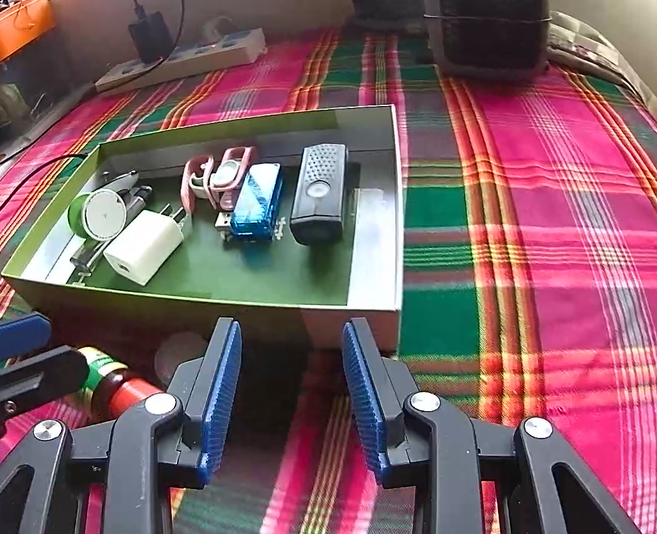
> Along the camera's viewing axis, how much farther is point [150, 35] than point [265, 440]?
26.1 cm
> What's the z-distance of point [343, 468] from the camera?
13.7 cm
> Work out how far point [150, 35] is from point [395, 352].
50.2 cm
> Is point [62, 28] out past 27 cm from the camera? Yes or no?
Yes
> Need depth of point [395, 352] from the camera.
16.6 cm
